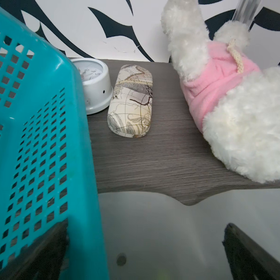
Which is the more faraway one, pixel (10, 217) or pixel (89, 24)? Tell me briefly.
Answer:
Between pixel (10, 217) and pixel (89, 24), the one lying at greater depth is pixel (89, 24).
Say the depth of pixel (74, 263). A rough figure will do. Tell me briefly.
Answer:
From the lens, pixel (74, 263) is about 79 mm away.
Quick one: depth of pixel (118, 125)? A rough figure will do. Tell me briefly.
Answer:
Measured from the camera, pixel (118, 125) is 200 mm away.
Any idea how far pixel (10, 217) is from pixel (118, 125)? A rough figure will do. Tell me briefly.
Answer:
The estimated distance from pixel (118, 125) to pixel (10, 217) is 130 mm.
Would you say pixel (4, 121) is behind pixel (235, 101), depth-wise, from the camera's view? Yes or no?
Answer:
yes
